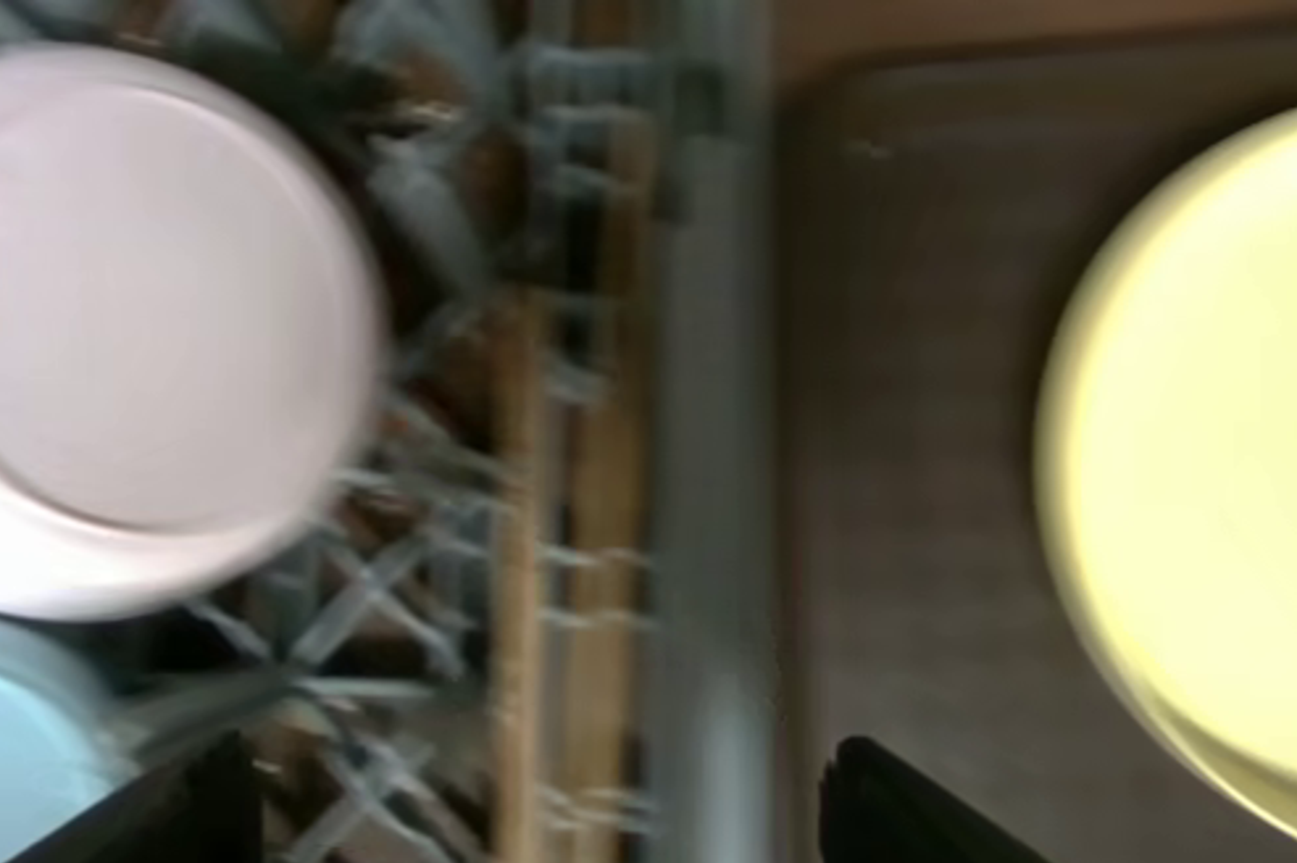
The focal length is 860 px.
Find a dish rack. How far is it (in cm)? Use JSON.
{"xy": [509, 724], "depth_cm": 22.1}
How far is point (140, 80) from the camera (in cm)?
15.1
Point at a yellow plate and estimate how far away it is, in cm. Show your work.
Position in the image: (1208, 393)
Endpoints: (1206, 156), (1206, 777)
Apparent size = 777 - 156 = 621 px
Real size: about 15.9 cm
Depth = focal length * real size / apparent size = 860 * 15.9 / 621 = 22.0 cm
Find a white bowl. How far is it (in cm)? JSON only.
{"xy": [51, 319], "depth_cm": 14.1}
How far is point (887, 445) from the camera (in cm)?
22.7
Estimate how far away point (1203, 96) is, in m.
0.223
